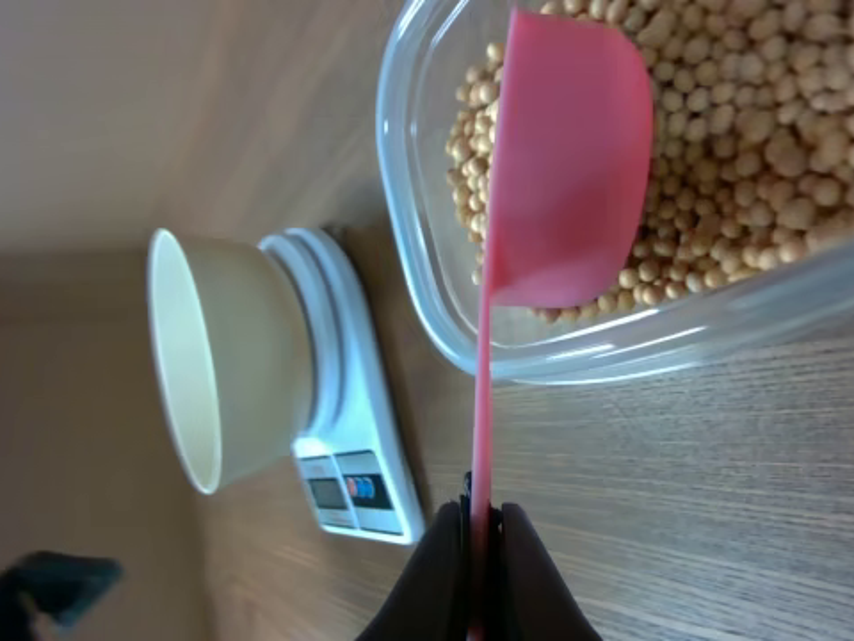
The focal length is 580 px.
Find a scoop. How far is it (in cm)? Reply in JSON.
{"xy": [573, 109], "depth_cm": 11.8}
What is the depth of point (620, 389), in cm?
21.8
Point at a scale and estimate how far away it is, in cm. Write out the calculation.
Position in the image: (349, 456)
Opposite edges: (290, 229), (371, 537)
Span in pixels = √((371 − 290)² + (537 − 229)²) = 318 px
True span ≈ 21.1 cm
Distance from the camera = focal length × true span / span in pixels = 580 × 21.1 / 318 = 38.5 cm
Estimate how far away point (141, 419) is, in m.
1.009
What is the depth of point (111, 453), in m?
0.974
